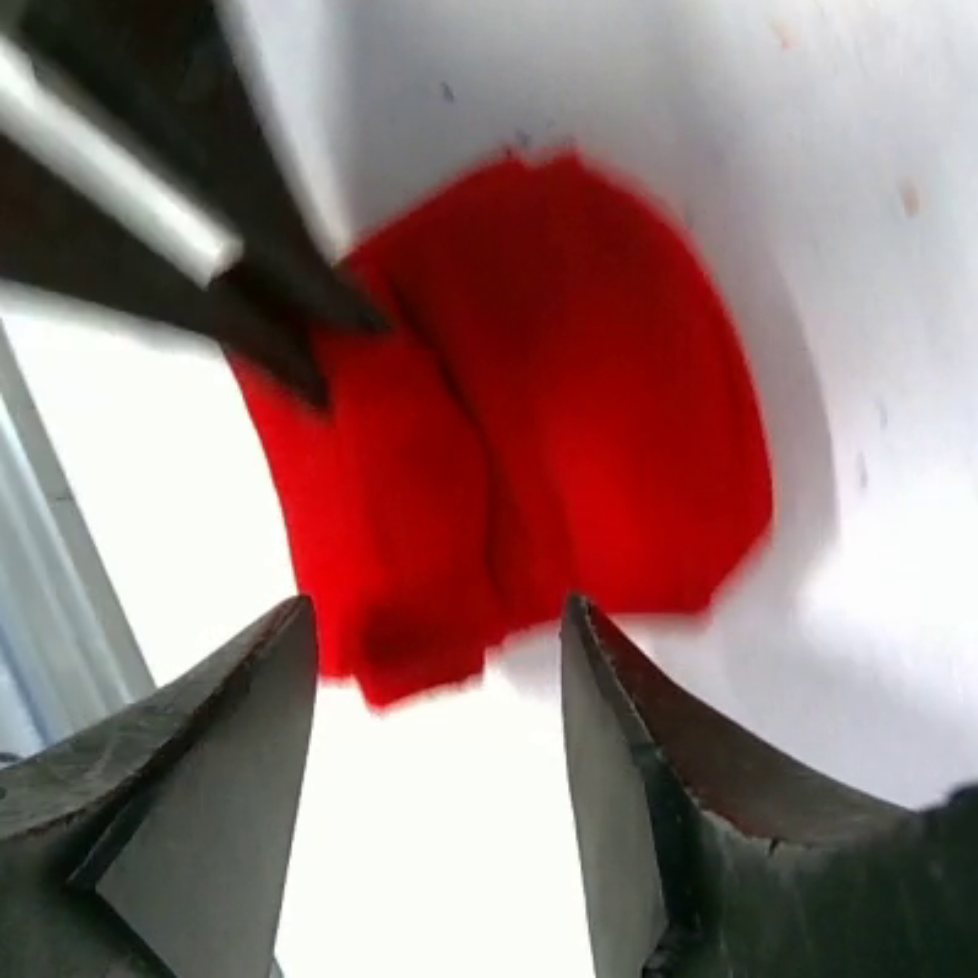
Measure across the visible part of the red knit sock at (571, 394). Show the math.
Actual size: about 8.0 cm
Opposite edges: (275, 481), (736, 346)
Size in the image = sqrt((736 - 275)^2 + (481 - 346)^2) = 480 px
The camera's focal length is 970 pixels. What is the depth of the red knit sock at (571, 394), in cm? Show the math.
Distance from the camera = focal length * actual size / size in the image = 970 * 8.0 / 480 = 16.2 cm
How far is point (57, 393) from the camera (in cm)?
26.9
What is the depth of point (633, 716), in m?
0.097
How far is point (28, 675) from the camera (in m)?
0.332
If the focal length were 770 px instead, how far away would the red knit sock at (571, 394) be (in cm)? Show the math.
Distance from the camera = focal length * actual size / size in the image = 770 * 8.0 / 480 = 12.8 cm
